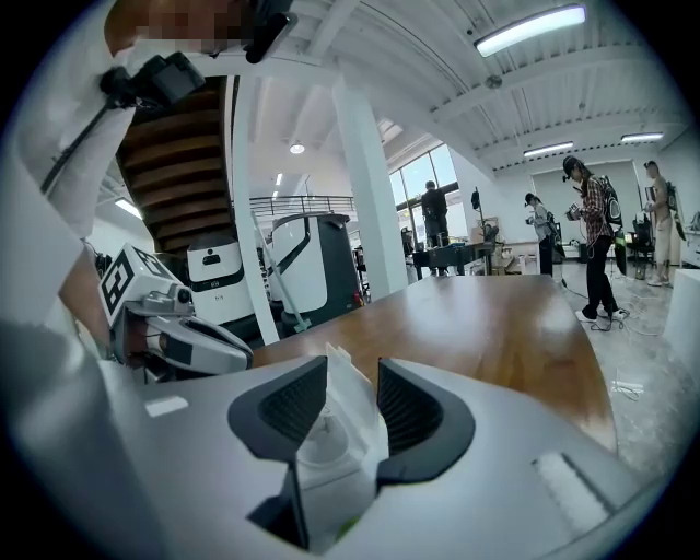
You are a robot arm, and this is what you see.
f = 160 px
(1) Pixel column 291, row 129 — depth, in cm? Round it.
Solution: 436
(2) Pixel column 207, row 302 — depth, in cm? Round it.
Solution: 120
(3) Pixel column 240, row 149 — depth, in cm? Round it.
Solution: 79
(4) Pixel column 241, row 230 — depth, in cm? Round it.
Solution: 84
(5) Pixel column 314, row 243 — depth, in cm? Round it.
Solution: 132
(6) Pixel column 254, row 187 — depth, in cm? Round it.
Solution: 545
